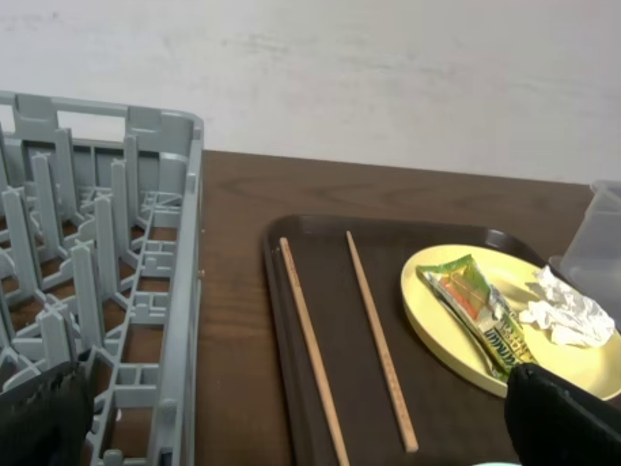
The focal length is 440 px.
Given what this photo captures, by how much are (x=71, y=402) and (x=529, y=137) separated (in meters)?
0.731

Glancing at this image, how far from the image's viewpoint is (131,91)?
53.5cm

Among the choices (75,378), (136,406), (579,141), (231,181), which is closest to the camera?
(75,378)

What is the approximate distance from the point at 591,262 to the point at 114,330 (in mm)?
443

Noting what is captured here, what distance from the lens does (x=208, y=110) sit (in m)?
0.567

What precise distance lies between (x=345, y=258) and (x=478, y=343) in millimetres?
137

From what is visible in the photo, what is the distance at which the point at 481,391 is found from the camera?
31.5 centimetres

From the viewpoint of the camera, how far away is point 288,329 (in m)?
0.332

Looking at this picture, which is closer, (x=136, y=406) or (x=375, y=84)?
(x=136, y=406)

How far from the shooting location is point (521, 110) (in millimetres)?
654

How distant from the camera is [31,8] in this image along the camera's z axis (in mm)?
469

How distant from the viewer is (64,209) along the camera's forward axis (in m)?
0.386

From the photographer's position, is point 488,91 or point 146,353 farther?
point 488,91

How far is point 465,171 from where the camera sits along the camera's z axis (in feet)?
2.281

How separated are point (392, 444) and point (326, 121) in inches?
17.37

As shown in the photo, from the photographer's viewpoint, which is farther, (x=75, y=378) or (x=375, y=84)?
(x=375, y=84)

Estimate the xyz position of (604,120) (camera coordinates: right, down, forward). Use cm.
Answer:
(45.2, -17.4, 69.2)

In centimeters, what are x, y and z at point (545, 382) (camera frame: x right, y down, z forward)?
(4.2, 2.7, 8.0)

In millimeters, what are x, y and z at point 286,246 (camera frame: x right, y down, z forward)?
(-24, 13, 419)

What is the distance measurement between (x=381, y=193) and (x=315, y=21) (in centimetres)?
22.5

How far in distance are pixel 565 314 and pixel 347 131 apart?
14.08 inches

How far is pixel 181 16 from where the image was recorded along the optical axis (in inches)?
19.80

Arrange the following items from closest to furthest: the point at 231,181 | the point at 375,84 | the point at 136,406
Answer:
the point at 136,406
the point at 231,181
the point at 375,84
